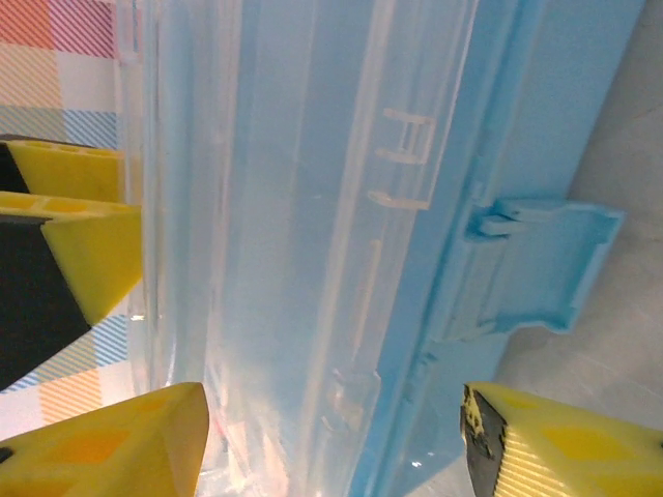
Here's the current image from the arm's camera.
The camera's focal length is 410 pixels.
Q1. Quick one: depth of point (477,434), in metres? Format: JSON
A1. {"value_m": 0.084}

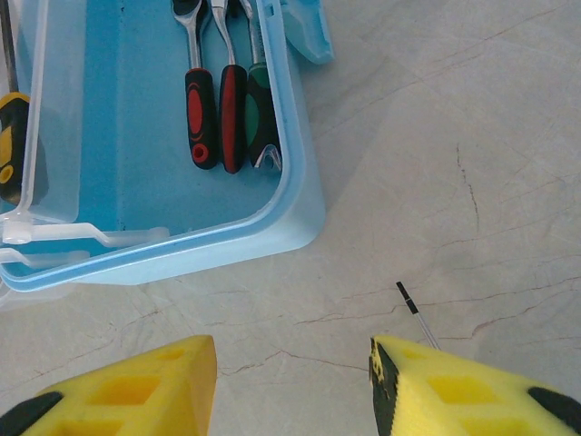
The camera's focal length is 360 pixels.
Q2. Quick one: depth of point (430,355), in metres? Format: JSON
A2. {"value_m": 0.076}

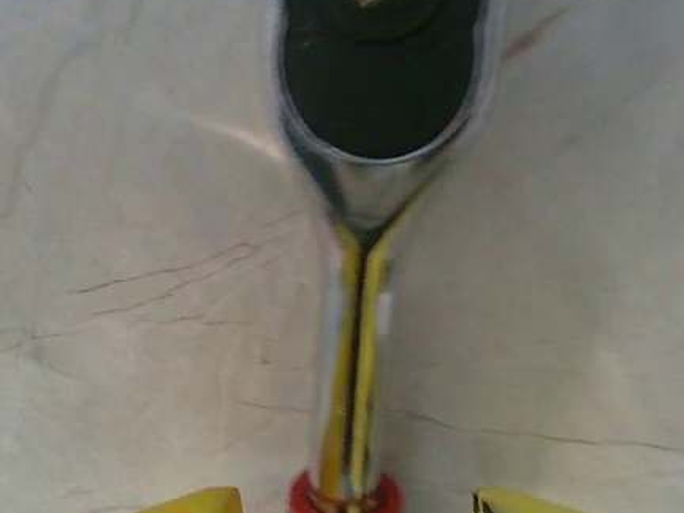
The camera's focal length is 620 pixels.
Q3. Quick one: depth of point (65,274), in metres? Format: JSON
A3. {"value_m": 0.099}

